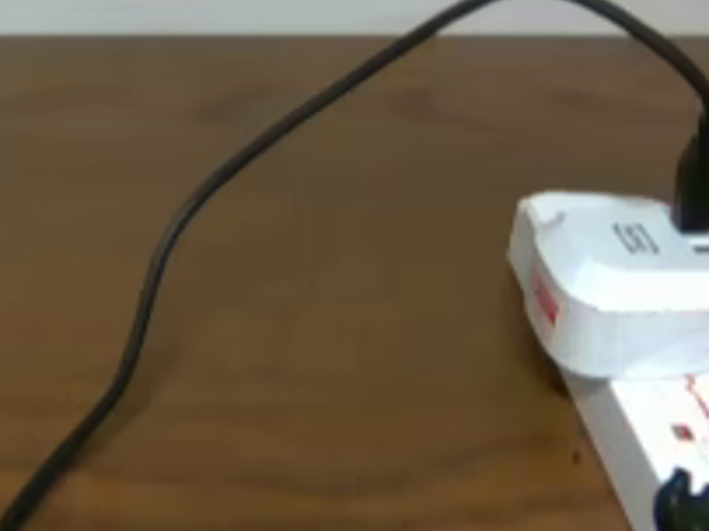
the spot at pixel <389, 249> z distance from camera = 448 mm
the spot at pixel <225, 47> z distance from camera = 593 mm
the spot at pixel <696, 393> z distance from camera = 352 mm
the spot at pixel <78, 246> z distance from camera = 430 mm
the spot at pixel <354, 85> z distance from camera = 555 mm
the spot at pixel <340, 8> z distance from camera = 603 mm
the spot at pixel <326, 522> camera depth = 329 mm
